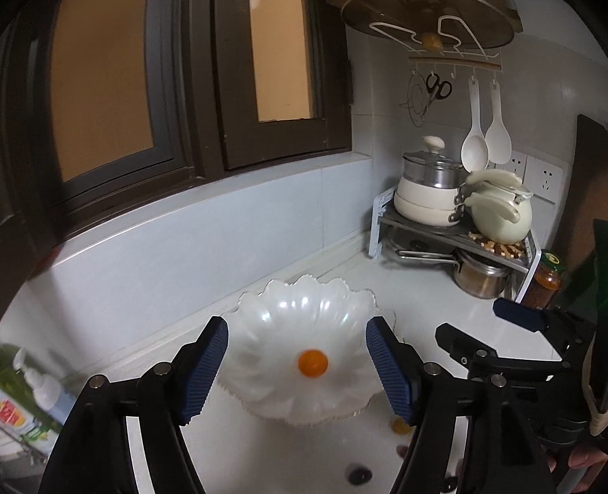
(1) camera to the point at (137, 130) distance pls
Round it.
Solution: 34 cm
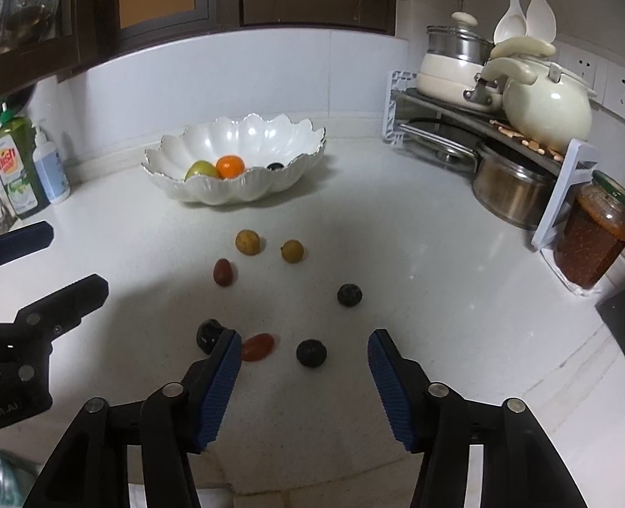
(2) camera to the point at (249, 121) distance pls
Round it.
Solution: 49 cm
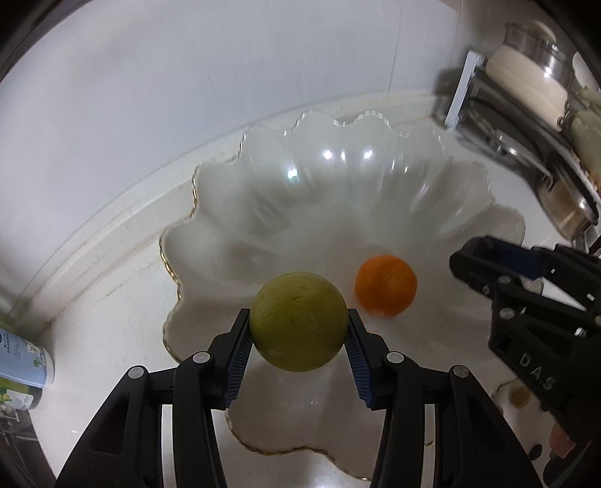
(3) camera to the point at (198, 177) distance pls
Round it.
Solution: 15 cm
